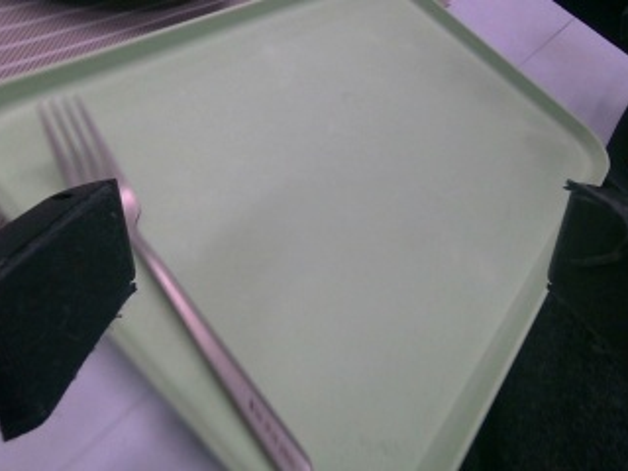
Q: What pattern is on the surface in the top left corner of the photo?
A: Stripes
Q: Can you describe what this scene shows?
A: A metal fork lies on a pale green tray with rounded corners and a raised rim. The dark jaws of a gripper reach in from the left and right edges. Beneath the tray is a light, purplish surface, with a striped area at the top left.
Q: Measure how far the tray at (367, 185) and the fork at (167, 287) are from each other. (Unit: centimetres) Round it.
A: About 13 cm
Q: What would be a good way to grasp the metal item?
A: Grip it across the middle of its handle.
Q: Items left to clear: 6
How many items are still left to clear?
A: 6 items
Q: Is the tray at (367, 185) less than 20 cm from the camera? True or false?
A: False
